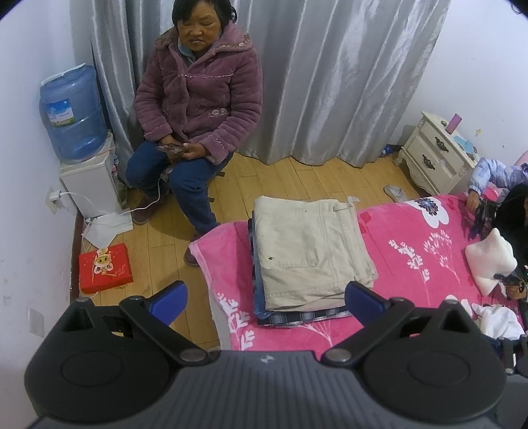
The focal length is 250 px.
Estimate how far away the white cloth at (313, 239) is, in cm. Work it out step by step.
Actual size ~ 23.6 cm
Endpoints: (309, 202), (323, 309)
Size in the image = sqrt((323 - 309)**2 + (309 - 202)**2) = 108 px
Depth = focal length * actual size / size in the image = 250 * 23.6 / 108 = 54.6 cm
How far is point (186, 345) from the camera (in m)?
0.07
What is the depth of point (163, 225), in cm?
101.8
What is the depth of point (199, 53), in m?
0.63
